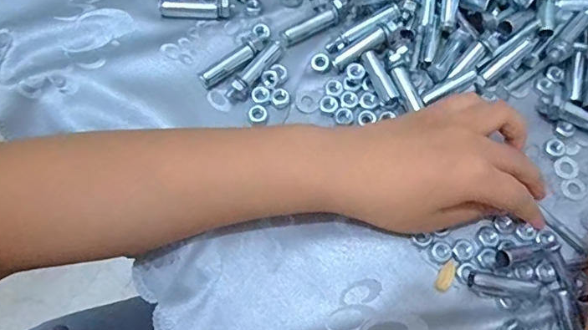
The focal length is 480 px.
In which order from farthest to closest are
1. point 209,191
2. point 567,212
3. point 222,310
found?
point 567,212 > point 222,310 > point 209,191

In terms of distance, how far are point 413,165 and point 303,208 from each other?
65 mm

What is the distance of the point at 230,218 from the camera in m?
0.268

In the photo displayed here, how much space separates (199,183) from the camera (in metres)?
0.254

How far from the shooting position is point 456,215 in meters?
0.282

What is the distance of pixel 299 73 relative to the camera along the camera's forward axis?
340mm

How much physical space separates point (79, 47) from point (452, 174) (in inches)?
10.25

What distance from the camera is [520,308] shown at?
29.3 cm

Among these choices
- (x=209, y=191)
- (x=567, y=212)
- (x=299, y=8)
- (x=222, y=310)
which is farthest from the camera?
(x=299, y=8)

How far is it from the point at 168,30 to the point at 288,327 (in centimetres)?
22.1

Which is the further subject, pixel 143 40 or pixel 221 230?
pixel 143 40

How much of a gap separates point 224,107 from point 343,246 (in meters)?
0.123

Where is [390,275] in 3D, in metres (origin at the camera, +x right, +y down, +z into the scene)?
(0.060, 0.068, 0.297)

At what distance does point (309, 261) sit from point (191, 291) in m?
0.074

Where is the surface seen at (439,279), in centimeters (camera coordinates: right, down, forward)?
(9.0, 7.1, 29.5)

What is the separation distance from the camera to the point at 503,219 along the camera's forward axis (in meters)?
0.311

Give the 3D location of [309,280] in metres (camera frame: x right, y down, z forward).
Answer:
(0.009, 0.071, 0.292)

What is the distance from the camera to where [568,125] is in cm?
33.8

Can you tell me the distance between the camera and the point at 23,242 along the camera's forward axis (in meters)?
0.251

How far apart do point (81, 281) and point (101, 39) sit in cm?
80.3

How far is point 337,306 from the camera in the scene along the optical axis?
11.29 inches

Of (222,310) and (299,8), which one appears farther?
(299,8)

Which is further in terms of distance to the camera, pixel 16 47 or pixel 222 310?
pixel 16 47
